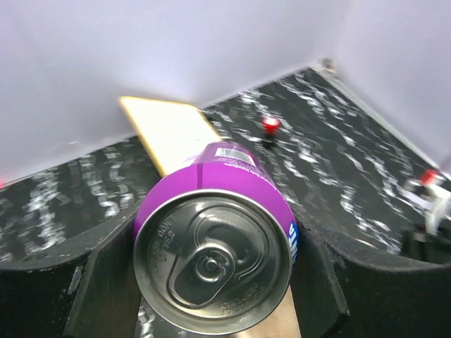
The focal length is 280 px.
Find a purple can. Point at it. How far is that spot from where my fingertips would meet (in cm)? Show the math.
Where the fingertips would meet: at (217, 206), depth ≈ 14.9 cm
Purple can: at (215, 234), depth ≈ 9.4 cm
Forward = object depth - fingertip depth = 9.4 - 14.9 = -5.5 cm
Right of the fingertips ≈ 0.0 cm
Down from the fingertips ≈ 0.3 cm
Distance = √(forward² + right² + down²) = √((-5.5)² + 0.0² + 0.3²) = 5.5 cm
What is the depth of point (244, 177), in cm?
10.2
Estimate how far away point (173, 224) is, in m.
0.096
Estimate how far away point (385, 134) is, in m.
0.702
